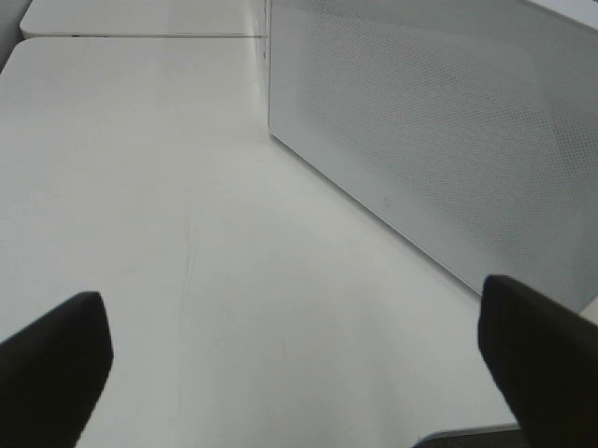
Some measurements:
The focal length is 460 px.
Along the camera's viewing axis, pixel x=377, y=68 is 36.7 cm out.
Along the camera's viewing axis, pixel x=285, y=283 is 41.7 cm out.
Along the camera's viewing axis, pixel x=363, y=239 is 45.5 cm out.
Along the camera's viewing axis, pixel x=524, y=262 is 35.2 cm out.
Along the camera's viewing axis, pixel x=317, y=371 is 36.6 cm out.
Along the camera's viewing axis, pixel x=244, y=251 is 43.8 cm out.
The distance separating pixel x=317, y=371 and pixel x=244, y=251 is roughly 13.1 cm.
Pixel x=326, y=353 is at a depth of 37.6 cm.
